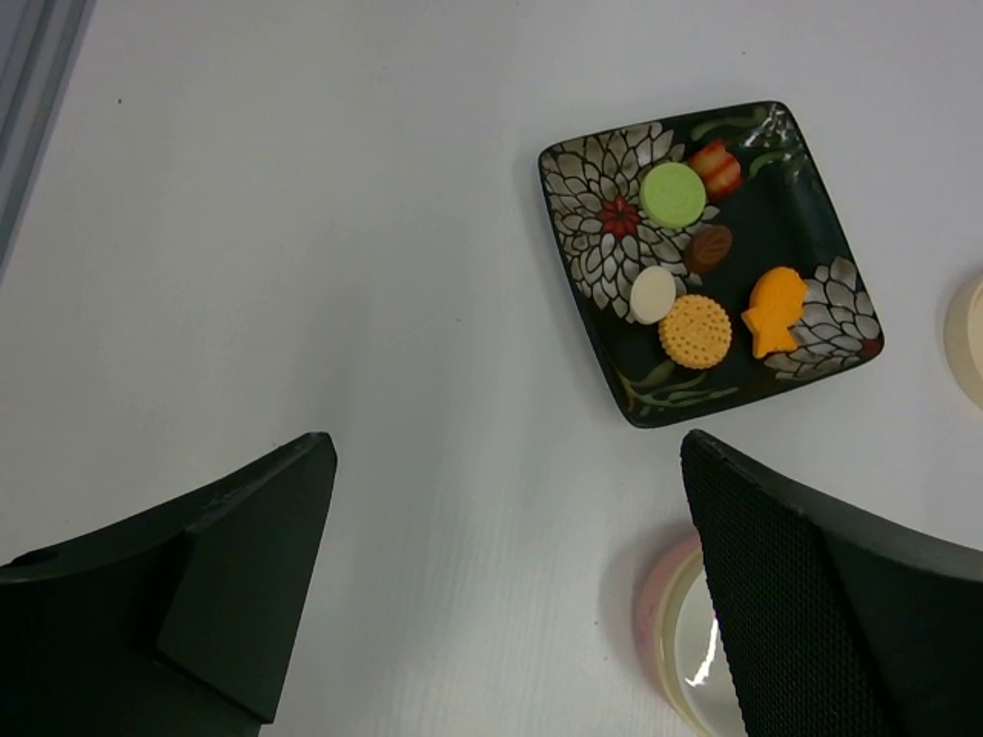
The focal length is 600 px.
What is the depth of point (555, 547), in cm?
36.0
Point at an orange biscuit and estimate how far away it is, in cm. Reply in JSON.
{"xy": [695, 330], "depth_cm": 37.6}
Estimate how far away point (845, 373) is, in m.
0.405
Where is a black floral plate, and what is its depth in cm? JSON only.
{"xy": [779, 215], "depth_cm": 40.9}
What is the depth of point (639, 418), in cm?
35.0
